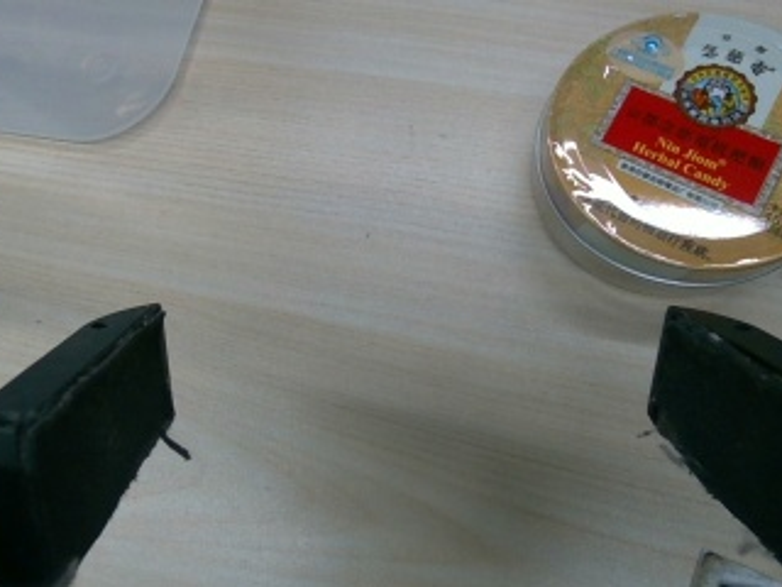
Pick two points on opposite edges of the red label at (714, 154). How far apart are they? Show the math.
Actual size ~ 3.7 cm
Endpoints: (616, 114), (770, 177)
Apparent size = sqrt((770 - 616)**2 + (177 - 114)**2) = 166 px
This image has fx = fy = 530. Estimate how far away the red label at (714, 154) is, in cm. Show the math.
Depth = focal length * actual size / apparent size = 530 * 3.7 / 166 = 11.8 cm
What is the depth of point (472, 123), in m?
0.16
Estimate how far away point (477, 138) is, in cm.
15.9
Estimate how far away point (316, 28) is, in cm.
17.8
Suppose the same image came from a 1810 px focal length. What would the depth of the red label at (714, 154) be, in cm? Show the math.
Depth = focal length * actual size / apparent size = 1810 * 3.7 / 166 = 40.3 cm
